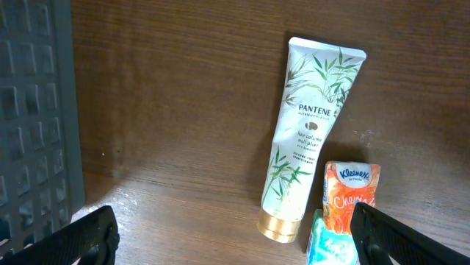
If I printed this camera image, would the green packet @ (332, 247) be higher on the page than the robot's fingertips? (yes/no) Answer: No
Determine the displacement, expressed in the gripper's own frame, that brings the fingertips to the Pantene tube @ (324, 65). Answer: 8.8 cm right / 2.9 cm up / 16.9 cm forward
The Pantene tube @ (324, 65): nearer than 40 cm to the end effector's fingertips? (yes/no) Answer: Yes
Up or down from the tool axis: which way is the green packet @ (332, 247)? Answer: Down
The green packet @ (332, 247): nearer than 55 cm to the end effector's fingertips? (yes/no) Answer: Yes
